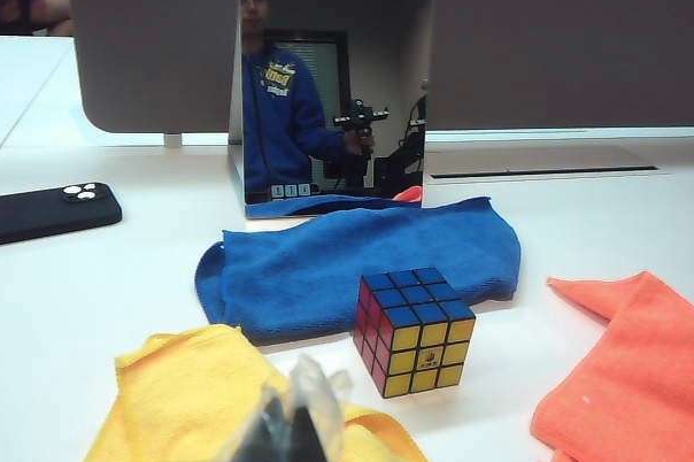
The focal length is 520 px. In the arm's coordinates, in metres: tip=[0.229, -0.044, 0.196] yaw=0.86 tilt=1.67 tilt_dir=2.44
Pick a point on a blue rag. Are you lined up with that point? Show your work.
Blue rag: at (286, 284)
Where the gripper would land if it went straight down: below the image
Offset right in the image ≈ -0.026 m
Offset up in the image ≈ 0.288 m
Image right, in the arm's axes = (cos(yaw), sin(yaw)) = (cos(0.86), sin(0.86)) = (0.652, 0.758)
Image up, in the arm's axes = (-sin(yaw), cos(yaw)) = (-0.758, 0.652)
Move = offset right × image right + offset up × image up = -0.026 × (0.652, 0.758) + 0.288 × (-0.758, 0.652) = (-0.235, 0.168) m
Goal = tip + move = (0.229, -0.044) + (-0.235, 0.168) = (-0.006, 0.124) m
Distance to move = √((-0.235)² + 0.168²) = 0.289 m
Lined up (within 0.02 m)? 0.289 ≥ 0.02, so no
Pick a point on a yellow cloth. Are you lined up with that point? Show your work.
Yellow cloth: at (190, 385)
Where the gripper would land if it went straight down: below the image
Offset right in the image ≈ -0.068 m
Offset up in the image ≈ 0.162 m
Image right, in the arm's axes = (cos(yaw), sin(yaw)) = (cos(0.86), sin(0.86)) = (0.652, 0.758)
Image up, in the arm's axes = (-sin(yaw), cos(yaw)) = (-0.758, 0.652)
Move = offset right × image right + offset up × image up = -0.068 × (0.652, 0.758) + 0.162 × (-0.758, 0.652) = (-0.167, 0.054) m
Goal = tip + move = (0.229, -0.044) + (-0.167, 0.054) = (0.062, 0.010) m
Distance to move = √((-0.167)² + 0.054²) = 0.176 m
Lined up (within 0.02 m)? 0.176 ≥ 0.02, so no
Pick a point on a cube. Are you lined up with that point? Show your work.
Cube: at (414, 325)
Where the gripper would land if it went straight down: below the image
Offset right in the image ≈ 0.060 m
Offset up in the image ≈ 0.189 m
Image right, in the arm's axes = (cos(yaw), sin(yaw)) = (cos(0.86), sin(0.86)) = (0.652, 0.758)
Image up, in the arm's axes = (-sin(yaw), cos(yaw)) = (-0.758, 0.652)
Move = offset right × image right + offset up × image up = 0.060 × (0.652, 0.758) + 0.189 × (-0.758, 0.652) = (-0.104, 0.169) m
Goal = tip + move = (0.229, -0.044) + (-0.104, 0.169) = (0.125, 0.125) m
Distance to move = √((-0.104)² + 0.169²) = 0.198 m
Lined up (within 0.02 m)? 0.198 ≥ 0.02, so no
